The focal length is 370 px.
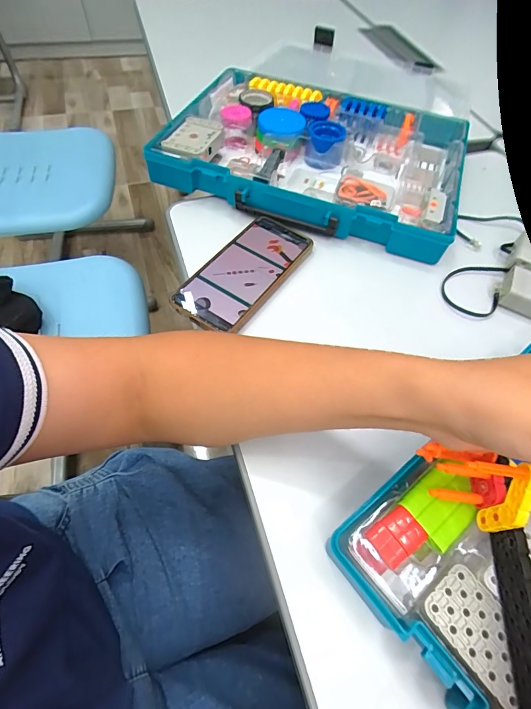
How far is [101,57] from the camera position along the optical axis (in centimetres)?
165.2

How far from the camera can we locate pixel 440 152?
0.496m

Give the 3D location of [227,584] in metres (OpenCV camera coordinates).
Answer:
(-0.038, 0.232, 0.371)

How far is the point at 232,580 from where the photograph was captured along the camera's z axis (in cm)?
37.3

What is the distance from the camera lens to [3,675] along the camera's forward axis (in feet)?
0.623

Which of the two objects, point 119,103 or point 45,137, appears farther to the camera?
point 119,103

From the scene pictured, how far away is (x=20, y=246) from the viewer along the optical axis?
4.069 ft

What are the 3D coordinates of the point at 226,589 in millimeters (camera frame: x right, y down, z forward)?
(-39, 236, 371)

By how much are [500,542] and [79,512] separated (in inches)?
14.66

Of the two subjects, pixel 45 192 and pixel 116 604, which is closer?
pixel 116 604

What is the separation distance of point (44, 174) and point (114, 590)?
96.2 centimetres

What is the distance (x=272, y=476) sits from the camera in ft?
0.944

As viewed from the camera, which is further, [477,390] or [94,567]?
[94,567]

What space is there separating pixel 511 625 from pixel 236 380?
20.8cm

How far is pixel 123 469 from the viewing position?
43.1 cm

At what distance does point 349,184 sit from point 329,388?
278mm

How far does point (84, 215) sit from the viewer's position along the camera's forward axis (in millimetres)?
873

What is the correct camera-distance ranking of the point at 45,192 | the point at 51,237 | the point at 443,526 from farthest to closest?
the point at 51,237, the point at 45,192, the point at 443,526

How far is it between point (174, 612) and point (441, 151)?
62.9 cm

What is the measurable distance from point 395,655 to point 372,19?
3.189 ft

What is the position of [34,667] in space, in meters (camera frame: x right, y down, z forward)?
(-0.129, 0.174, 0.206)

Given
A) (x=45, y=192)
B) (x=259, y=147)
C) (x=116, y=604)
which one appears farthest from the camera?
(x=45, y=192)

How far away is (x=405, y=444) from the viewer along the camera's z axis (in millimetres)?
295
